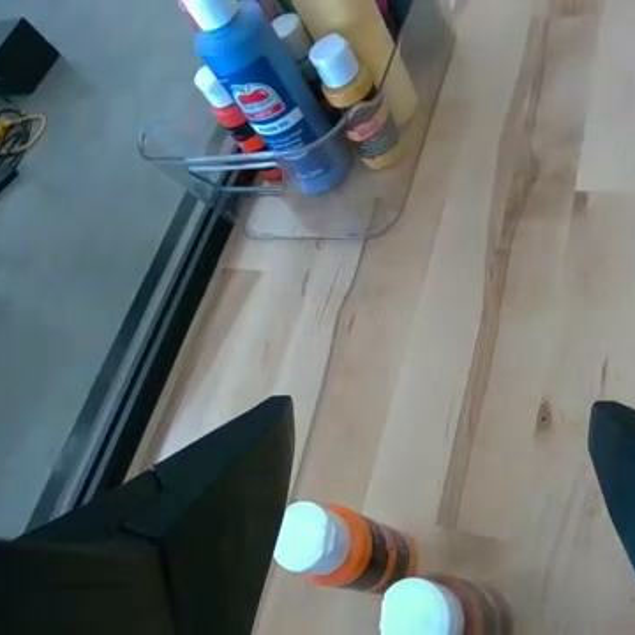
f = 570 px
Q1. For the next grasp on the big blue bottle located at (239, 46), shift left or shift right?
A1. Confirmed: left.

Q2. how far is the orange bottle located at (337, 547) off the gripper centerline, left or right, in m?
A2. Approximately 0.032 m left.

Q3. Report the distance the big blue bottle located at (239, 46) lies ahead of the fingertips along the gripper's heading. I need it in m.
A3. 0.285 m forward.

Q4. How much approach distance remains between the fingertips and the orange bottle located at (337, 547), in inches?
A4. Approx. 3.4 in.

